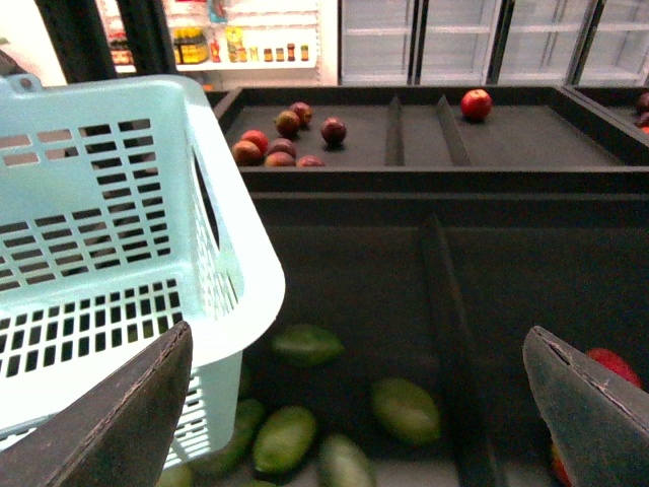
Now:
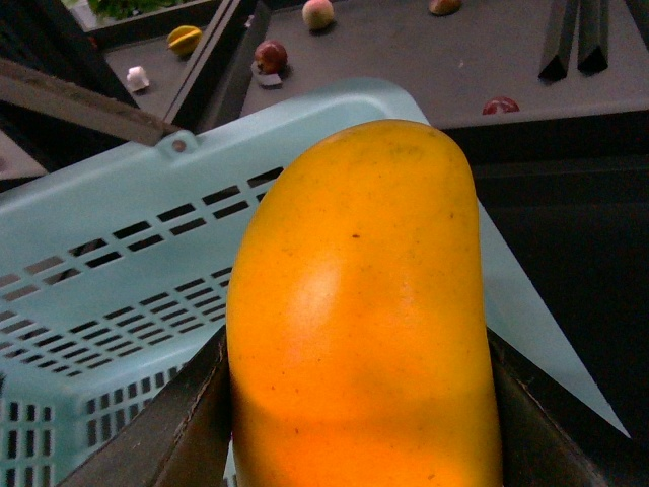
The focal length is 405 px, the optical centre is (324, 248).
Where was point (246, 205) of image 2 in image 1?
[76, 152]
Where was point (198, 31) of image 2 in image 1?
hidden
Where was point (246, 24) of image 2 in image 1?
hidden
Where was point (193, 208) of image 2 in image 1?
[29, 141]
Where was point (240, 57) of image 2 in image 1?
hidden
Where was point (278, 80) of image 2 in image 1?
hidden
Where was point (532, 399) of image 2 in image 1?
on the gripper
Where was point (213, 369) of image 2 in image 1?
on the gripper
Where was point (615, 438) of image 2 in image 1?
on the gripper
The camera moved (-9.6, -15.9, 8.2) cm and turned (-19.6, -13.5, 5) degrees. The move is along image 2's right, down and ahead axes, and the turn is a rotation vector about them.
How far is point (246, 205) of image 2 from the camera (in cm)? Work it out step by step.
Same point in image 1: (76, 152)
Lens distortion: small
With the camera's turn undone = (76, 152) rotated by (19.6, 13.5, -5) degrees = (156, 28)
Shift in y = 28 − 205 = -177 px
Pixels from centre = 28 − 248 = -220 px
Depth = (focal length × move down − pixels from centre × move ahead) ÷ shift = (405 × (-15.9) − (-220) × 8.2) ÷ (-177) = (-6439.5 − (-1804)) ÷ (-177) = -4635.5 ÷ (-177) = 26.2 cm
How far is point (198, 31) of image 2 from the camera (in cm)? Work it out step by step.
Same point in image 1: hidden, so can't triangulate
Depth by eye ≈ 119.3 cm
